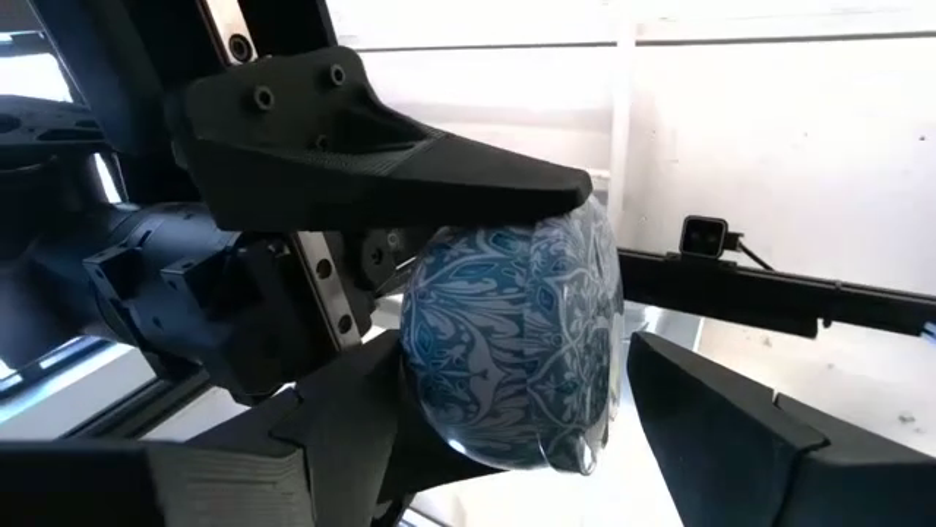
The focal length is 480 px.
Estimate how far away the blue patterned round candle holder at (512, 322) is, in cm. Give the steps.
True span ≈ 4.8 cm
Edges: (511, 227), (511, 467)
Apparent span = 467 - 227 = 240 px
Depth = focal length · true span / apparent span = 480 · 4.8 / 240 = 9.6 cm
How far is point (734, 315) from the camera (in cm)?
51.8
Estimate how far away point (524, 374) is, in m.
0.087
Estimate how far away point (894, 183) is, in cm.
116.5
